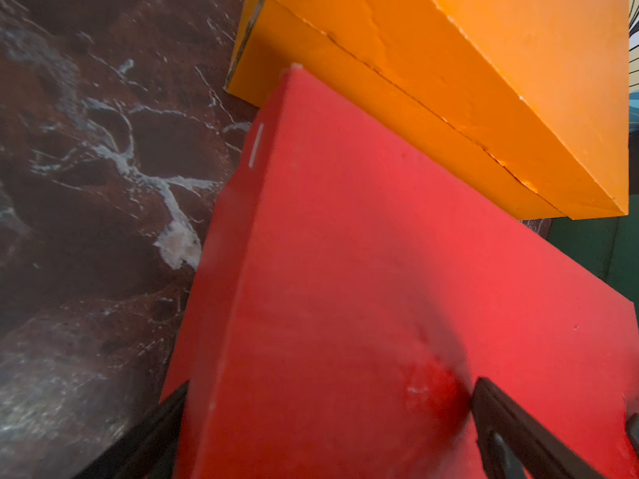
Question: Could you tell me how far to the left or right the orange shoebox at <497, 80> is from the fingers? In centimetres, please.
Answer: 7.4 centimetres right or so.

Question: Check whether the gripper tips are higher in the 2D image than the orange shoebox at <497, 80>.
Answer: No.

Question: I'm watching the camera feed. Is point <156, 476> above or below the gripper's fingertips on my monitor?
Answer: In the picture, point <156, 476> is below the gripper's fingertips.

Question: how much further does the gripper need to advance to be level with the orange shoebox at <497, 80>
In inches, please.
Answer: 3.1 inches from the fingertips.

